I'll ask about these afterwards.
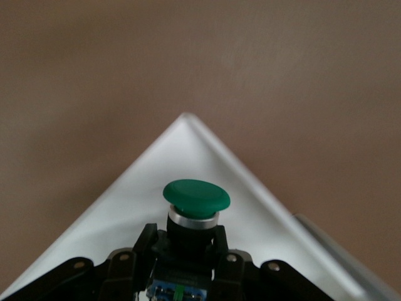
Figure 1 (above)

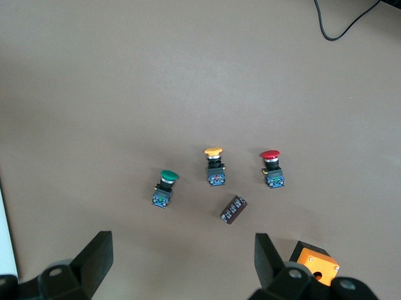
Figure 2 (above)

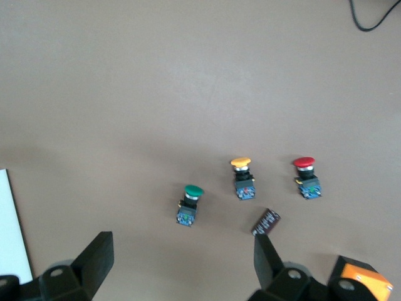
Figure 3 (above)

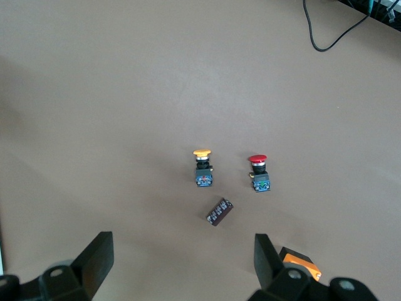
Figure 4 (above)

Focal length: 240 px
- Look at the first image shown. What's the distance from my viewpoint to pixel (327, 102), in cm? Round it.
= 29
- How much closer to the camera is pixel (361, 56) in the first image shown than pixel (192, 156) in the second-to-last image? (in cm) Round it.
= 22
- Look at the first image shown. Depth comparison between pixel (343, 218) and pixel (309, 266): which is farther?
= pixel (343, 218)
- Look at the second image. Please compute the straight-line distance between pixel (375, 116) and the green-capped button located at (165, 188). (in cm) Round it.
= 48
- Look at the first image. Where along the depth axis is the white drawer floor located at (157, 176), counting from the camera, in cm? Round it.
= 21
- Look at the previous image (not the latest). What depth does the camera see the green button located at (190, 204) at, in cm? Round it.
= 49
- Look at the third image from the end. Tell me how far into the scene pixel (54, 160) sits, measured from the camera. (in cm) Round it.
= 55
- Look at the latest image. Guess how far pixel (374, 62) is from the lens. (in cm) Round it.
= 52
